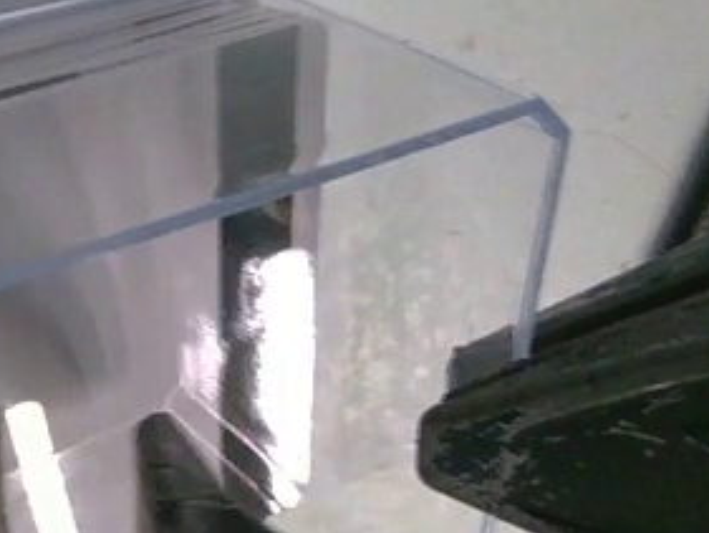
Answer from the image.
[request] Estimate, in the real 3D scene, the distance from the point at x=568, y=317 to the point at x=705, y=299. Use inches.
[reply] About 0.7in, straight-line.
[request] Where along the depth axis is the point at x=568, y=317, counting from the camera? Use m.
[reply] Roughly 0.137m from the viewpoint.
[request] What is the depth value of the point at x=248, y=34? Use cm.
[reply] Looks like 14.5cm.
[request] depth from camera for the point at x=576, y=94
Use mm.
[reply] It's 221mm away.
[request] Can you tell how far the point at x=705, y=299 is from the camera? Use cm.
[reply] Depth: 12.3cm.
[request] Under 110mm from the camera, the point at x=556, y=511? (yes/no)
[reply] No.
